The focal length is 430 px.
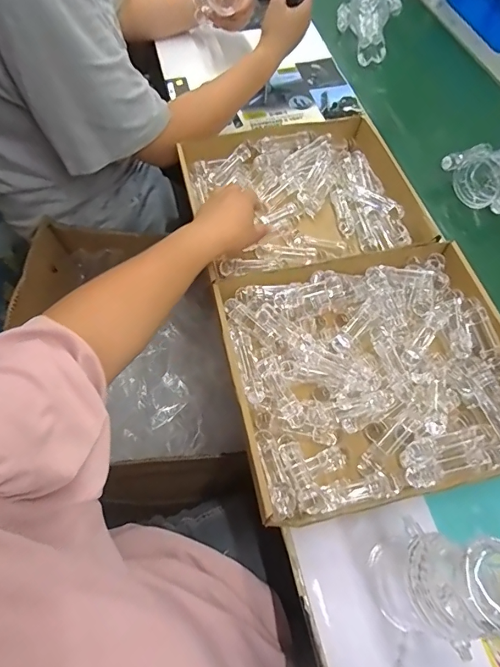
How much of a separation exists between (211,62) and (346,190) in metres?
0.472

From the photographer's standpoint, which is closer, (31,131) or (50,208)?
(31,131)

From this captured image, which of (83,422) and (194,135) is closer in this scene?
(83,422)

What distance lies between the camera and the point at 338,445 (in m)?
0.458

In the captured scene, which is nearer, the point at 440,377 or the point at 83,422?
the point at 83,422

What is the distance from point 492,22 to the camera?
2.945 ft

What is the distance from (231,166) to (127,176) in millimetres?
261

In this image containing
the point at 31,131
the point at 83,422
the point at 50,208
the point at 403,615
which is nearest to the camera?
the point at 83,422

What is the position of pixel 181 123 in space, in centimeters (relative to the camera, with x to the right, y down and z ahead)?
(-10.5, -32.0, 65.2)

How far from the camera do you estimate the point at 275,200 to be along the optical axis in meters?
0.631

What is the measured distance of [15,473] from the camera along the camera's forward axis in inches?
9.59

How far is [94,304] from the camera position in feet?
1.357

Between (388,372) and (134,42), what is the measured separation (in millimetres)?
827

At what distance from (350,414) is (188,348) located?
1.454ft

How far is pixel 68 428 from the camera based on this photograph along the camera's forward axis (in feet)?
1.094

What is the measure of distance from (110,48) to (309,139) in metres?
0.304

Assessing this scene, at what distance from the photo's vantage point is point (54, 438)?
31.9 cm

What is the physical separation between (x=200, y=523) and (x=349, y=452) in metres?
0.232

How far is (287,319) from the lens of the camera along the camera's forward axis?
1.673 ft

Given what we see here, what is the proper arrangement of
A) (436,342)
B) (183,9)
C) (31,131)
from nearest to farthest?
1. (436,342)
2. (31,131)
3. (183,9)

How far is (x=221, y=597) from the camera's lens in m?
0.468

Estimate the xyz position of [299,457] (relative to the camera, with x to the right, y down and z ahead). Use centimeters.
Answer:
(5.2, 13.0, 44.7)

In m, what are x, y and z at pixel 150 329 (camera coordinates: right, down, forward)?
(-0.105, -0.004, 0.451)
